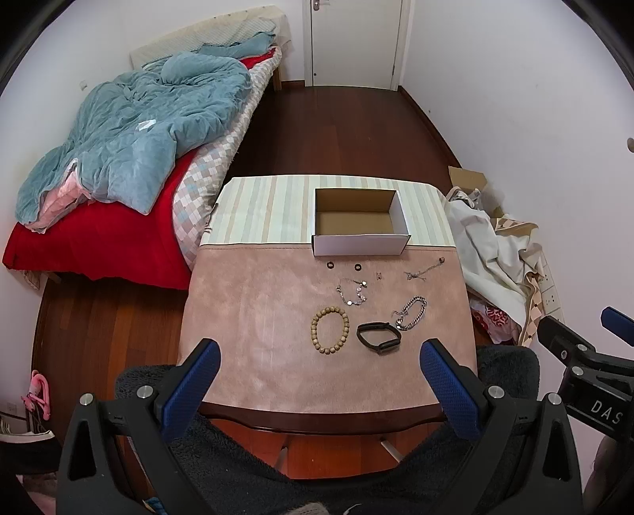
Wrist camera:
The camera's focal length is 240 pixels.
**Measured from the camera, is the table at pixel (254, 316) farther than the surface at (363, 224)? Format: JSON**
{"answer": false}

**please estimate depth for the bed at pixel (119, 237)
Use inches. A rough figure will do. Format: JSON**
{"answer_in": 21}

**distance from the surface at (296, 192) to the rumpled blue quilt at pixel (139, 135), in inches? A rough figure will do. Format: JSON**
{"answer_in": 21}

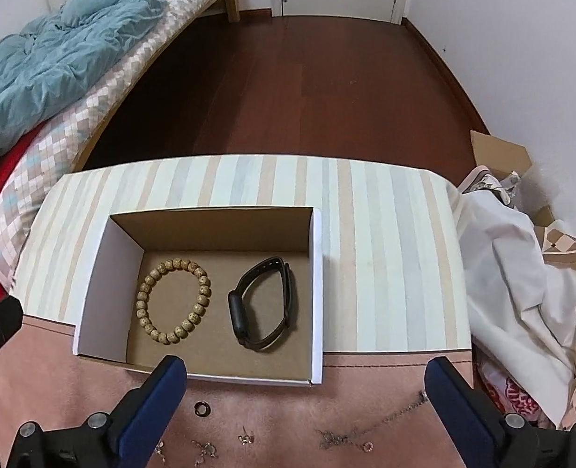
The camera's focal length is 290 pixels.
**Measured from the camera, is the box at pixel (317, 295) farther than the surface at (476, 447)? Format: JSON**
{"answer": true}

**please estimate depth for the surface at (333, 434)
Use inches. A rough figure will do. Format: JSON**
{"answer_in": 7}

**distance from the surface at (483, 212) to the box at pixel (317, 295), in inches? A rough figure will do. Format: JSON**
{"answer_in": 23}

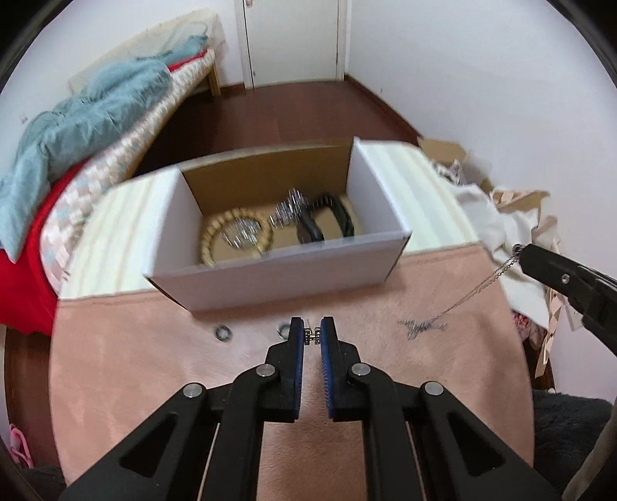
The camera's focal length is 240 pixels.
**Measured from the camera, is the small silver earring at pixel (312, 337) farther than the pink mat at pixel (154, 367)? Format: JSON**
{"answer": false}

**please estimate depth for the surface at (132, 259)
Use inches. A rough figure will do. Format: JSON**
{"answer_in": 9}

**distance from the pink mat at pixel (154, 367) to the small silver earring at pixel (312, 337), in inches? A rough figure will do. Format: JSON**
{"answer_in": 6}

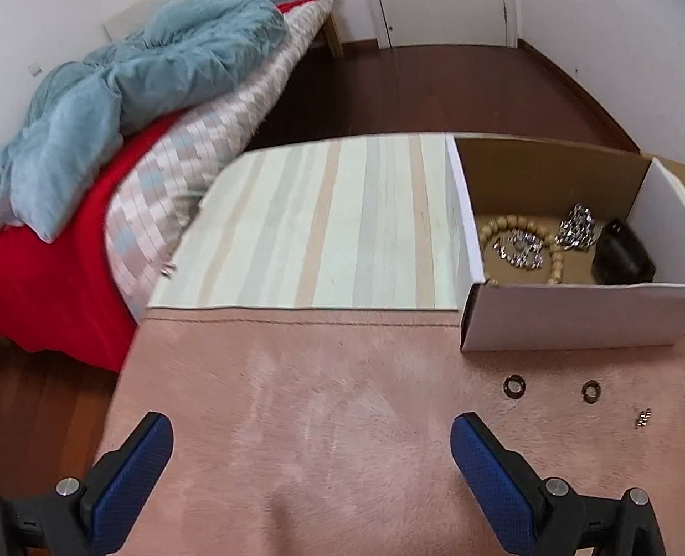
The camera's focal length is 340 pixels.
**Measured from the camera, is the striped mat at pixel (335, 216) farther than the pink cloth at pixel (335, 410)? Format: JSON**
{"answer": true}

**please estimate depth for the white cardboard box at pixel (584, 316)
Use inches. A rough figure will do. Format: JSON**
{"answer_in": 6}

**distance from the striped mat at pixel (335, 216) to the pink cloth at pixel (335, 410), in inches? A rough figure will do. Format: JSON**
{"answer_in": 6}

